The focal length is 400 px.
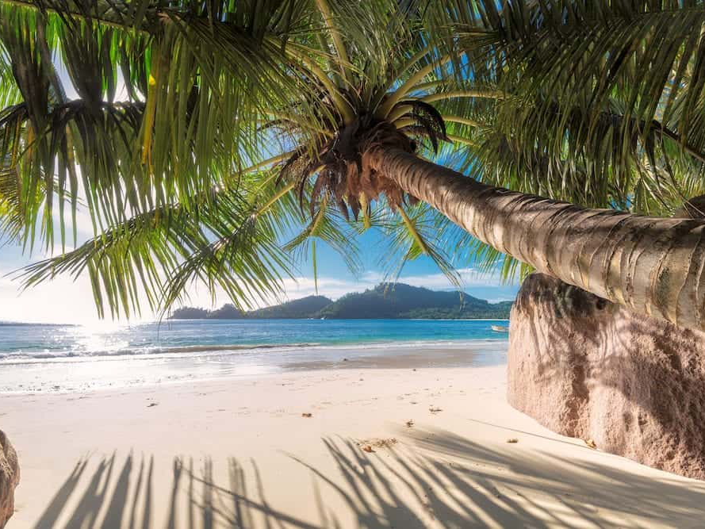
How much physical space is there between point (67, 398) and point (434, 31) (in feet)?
20.3

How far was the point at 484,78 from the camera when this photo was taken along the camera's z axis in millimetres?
2457

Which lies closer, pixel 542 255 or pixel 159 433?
pixel 542 255

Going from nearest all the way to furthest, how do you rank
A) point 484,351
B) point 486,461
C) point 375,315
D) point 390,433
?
point 486,461
point 390,433
point 484,351
point 375,315

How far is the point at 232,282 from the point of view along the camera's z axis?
3958 mm

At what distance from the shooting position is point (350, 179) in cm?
306

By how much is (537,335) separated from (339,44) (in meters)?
2.66

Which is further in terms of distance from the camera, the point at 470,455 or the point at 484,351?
the point at 484,351

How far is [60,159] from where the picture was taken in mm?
1812

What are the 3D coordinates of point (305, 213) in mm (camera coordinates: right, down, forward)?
(-585, -632, 5042)

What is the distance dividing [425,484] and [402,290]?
194 ft

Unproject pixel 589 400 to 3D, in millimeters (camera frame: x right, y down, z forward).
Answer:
(1724, 992, 2961)

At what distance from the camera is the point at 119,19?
5.29ft

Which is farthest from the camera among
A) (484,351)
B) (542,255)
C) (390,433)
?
(484,351)

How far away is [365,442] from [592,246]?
2.32 metres

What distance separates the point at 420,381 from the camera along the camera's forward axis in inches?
252

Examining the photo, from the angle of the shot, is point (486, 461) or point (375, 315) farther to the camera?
point (375, 315)

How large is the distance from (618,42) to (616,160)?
29.9 inches

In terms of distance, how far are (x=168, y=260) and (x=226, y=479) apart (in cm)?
205

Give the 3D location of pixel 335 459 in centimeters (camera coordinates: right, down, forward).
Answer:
(-11, 127, 264)

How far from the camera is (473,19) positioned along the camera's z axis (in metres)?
1.98

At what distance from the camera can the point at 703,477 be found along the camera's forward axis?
223 centimetres

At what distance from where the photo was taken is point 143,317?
129 inches
